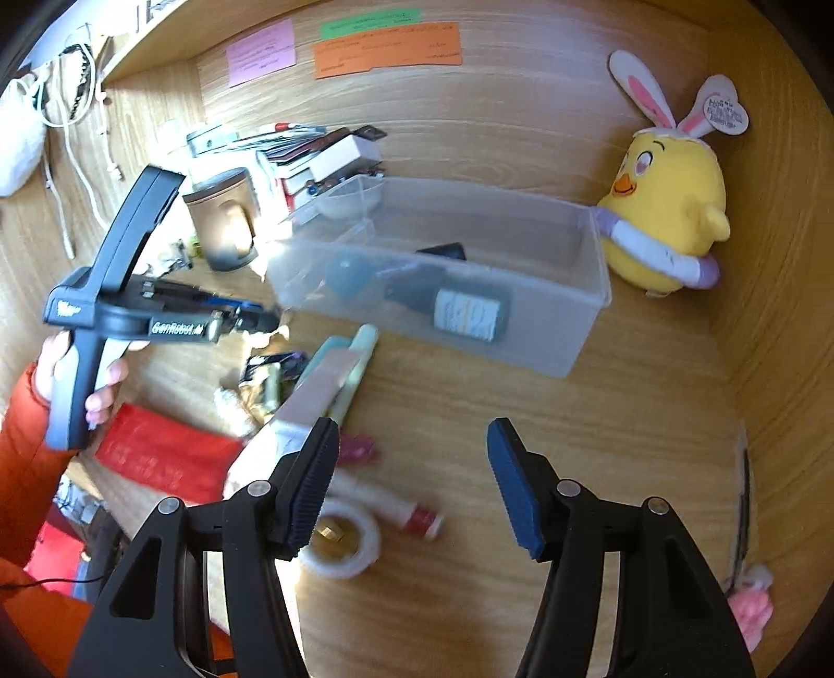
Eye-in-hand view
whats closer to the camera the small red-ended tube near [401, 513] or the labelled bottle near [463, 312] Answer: The small red-ended tube is the nearer one.
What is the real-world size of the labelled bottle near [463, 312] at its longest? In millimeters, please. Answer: Somewhere around 82 millimeters.
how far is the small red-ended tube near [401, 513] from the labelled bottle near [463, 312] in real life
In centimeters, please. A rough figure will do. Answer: approx 13 centimeters
